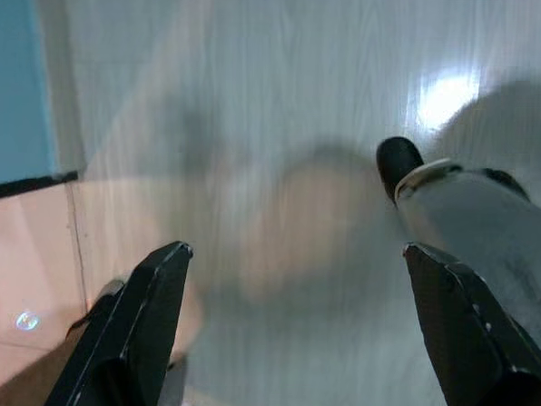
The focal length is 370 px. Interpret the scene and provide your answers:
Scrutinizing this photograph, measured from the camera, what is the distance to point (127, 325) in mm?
72

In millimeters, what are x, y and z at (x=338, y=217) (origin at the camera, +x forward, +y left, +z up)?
(623, -113, -24)

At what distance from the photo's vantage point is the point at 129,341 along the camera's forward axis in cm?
6.9

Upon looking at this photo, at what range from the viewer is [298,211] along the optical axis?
638mm

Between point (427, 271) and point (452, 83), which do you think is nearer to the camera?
point (427, 271)

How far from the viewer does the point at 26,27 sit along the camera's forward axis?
0.572 metres

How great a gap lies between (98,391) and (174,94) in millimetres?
638

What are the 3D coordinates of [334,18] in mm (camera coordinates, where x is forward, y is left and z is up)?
(554, -96, 277)

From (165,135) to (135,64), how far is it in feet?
0.445

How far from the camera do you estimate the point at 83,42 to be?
0.662 metres

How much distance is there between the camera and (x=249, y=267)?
68.4cm

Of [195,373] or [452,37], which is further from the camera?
[195,373]

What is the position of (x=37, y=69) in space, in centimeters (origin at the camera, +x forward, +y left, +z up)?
(59.5, 37.5, 21.5)

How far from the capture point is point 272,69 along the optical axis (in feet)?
1.950

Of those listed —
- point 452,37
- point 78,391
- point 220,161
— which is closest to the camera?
point 78,391

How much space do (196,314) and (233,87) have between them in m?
0.436

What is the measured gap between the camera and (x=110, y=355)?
0.066 metres

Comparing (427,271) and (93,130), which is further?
(93,130)

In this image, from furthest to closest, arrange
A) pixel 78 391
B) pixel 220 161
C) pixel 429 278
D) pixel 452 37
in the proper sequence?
pixel 220 161 → pixel 452 37 → pixel 429 278 → pixel 78 391

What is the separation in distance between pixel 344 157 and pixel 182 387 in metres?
0.581

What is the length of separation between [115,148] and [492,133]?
25.03 inches

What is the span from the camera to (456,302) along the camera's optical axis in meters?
0.082

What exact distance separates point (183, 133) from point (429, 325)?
2.016ft
